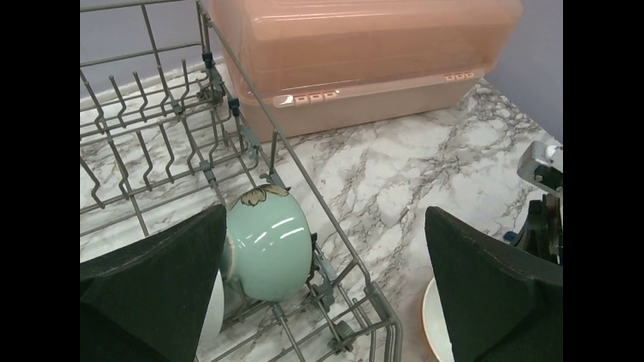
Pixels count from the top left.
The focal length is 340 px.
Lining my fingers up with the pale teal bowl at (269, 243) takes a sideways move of 56 mm left.
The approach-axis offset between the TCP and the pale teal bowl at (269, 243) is 61 mm.
